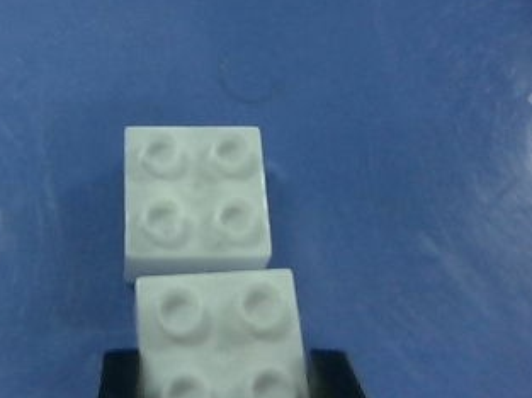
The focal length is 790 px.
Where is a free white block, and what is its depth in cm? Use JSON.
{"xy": [198, 199], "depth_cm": 17.8}
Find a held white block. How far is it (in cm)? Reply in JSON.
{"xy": [221, 364], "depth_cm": 15.1}
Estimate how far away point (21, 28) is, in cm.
22.1
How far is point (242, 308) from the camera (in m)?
0.15
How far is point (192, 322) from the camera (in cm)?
15.2
